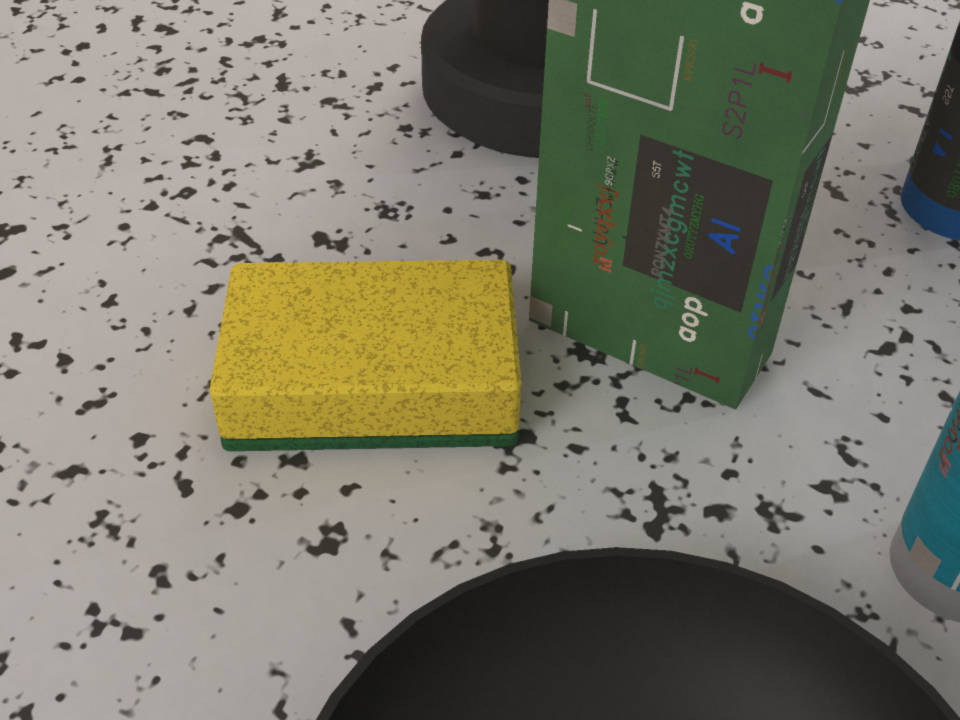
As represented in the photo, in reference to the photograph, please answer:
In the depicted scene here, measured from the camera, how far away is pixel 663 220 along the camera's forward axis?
39.5cm

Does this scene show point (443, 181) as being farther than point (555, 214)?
Yes

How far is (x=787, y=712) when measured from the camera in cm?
32.5

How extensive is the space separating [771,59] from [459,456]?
17.3cm

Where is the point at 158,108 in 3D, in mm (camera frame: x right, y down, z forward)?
(-161, -126, 571)

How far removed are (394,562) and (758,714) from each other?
0.126 metres

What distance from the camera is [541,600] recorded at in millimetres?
332

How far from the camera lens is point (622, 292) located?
42.6 centimetres

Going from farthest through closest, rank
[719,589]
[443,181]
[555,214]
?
[443,181], [555,214], [719,589]

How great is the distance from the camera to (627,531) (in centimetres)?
39.1

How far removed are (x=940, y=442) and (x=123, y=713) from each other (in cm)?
25.9

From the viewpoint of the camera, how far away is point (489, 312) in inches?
16.57

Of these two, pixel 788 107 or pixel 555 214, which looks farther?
pixel 555 214

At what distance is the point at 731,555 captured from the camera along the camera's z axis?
0.385 m

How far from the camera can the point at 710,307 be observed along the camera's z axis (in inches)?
16.03

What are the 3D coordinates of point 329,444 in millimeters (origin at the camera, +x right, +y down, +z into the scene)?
(-54, 31, 412)

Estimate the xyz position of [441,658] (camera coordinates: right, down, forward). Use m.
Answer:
(-0.011, 0.084, 0.322)

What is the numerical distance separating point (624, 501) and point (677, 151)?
12.2cm

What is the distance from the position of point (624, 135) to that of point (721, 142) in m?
0.035

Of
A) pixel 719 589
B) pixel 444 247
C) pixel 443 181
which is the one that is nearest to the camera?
pixel 719 589

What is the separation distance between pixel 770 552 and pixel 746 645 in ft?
0.202

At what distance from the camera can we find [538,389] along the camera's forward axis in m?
0.438

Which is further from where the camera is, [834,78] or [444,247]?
[444,247]
